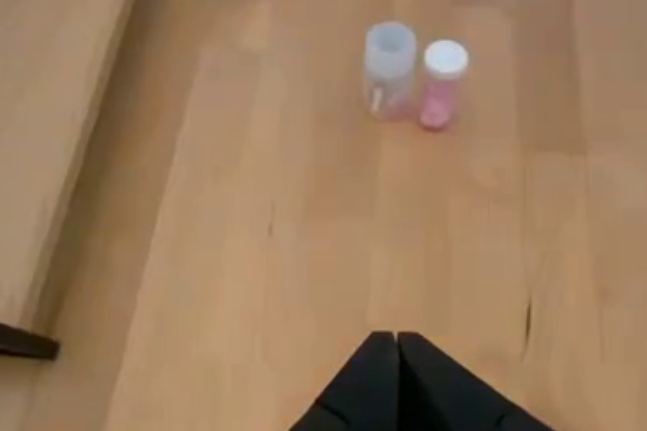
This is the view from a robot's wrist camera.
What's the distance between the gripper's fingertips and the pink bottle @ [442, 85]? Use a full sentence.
Measured at the fingertips, my distance to the pink bottle @ [442, 85] is 0.280 metres.
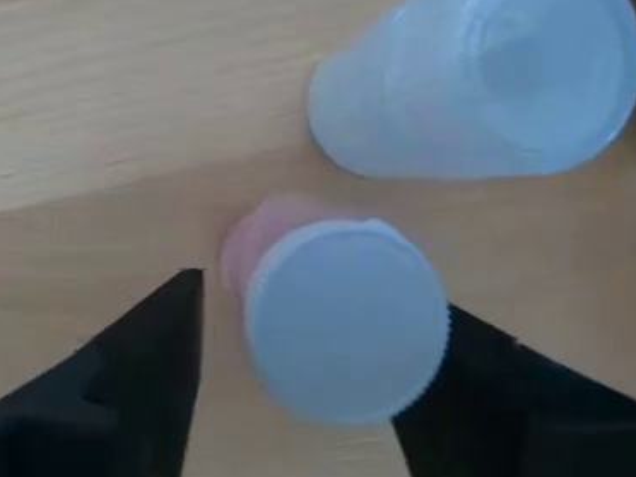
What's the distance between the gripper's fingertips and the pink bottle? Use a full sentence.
Measured at the fingertips, my distance to the pink bottle is 0.040 metres.
